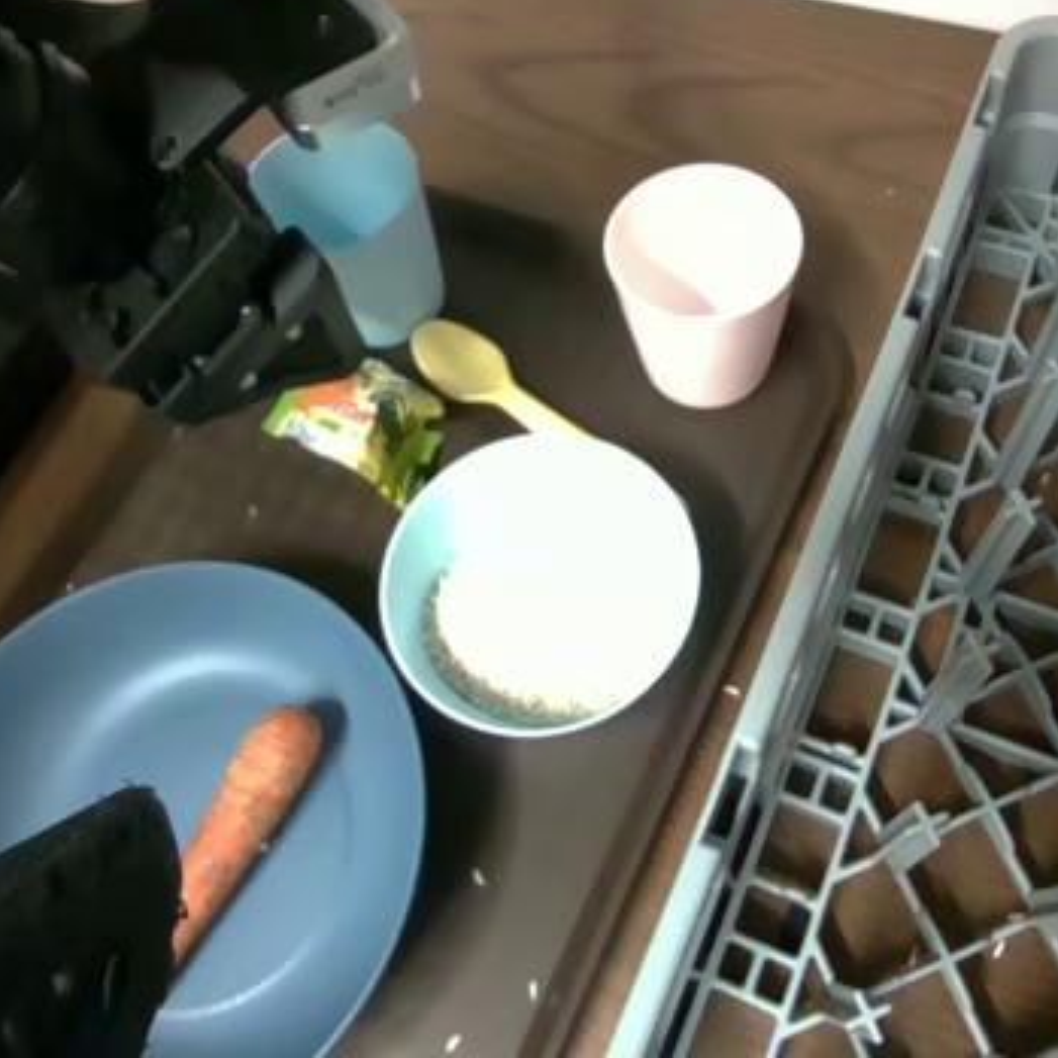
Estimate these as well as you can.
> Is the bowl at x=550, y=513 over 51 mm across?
Yep.
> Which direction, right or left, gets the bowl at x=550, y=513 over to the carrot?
Left.
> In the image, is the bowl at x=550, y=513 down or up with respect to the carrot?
Up.
